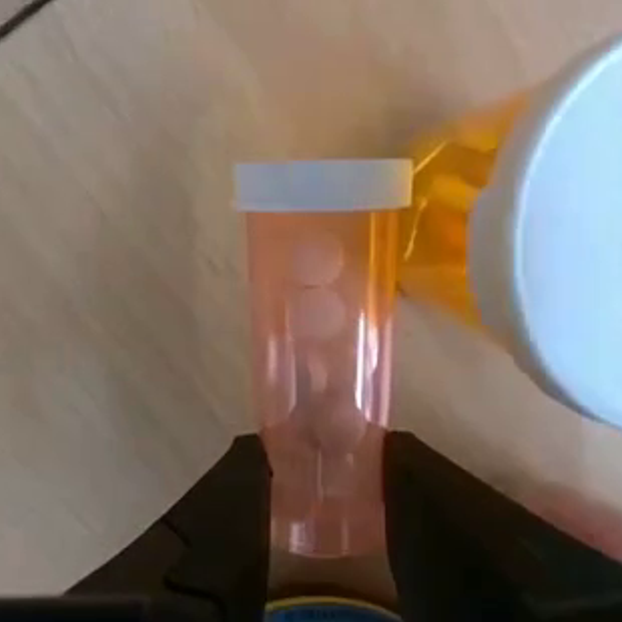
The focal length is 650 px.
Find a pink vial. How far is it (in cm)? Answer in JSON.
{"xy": [322, 207], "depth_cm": 9.3}
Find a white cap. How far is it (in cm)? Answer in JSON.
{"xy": [366, 185], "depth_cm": 9.0}
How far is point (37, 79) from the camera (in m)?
0.12
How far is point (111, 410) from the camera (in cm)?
13.5
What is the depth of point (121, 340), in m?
0.13
